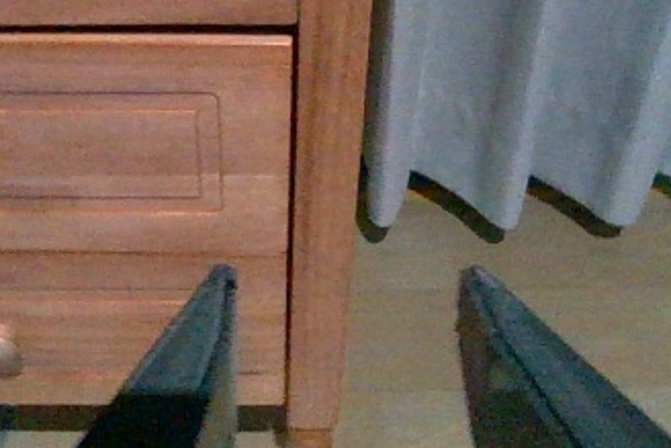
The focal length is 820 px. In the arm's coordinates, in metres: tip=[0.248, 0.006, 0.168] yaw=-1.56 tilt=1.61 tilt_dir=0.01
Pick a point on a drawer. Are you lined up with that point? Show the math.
Drawer: at (93, 142)
Spot straight below the gripper: below the image
Gap right in the image ≈ -0.117 m
Gap up in the image ≈ 0.320 m
Image right, in the arm's axes = (cos(yaw), sin(yaw)) = (cos(-1.56), sin(-1.56)) = (0.011, -1.000)
Image up, in the arm's axes = (-sin(yaw), cos(yaw)) = (1.000, 0.011)
Move = gap right × image right + gap up × image up = -0.117 × (0.011, -1.000) + 0.320 × (1.000, 0.011) = (0.319, 0.121) m
New position = tip + move = (0.248, 0.006) + (0.319, 0.121) = (0.567, 0.127) m
Distance to move = √(0.319² + 0.121²) = 0.341 m
Lined up (within 0.02 m)? 0.341 ≥ 0.02, so no
